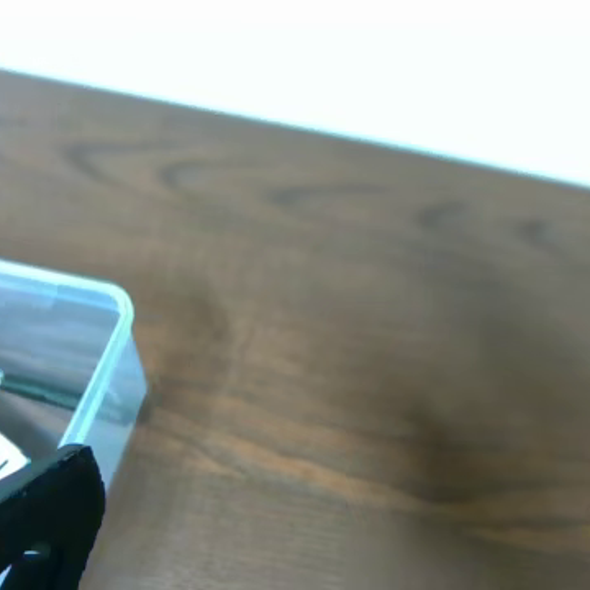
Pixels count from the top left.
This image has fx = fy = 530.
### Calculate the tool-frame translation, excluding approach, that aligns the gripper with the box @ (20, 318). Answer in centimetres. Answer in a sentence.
To line the gripper up with the box @ (20, 318) in its own frame, it should move 19.9 centimetres to the left and 7.8 centimetres down.

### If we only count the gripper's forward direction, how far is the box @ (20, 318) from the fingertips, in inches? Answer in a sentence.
In the pointing direction, the distance still to close between the jaws and the box @ (20, 318) is 8.5 inches.

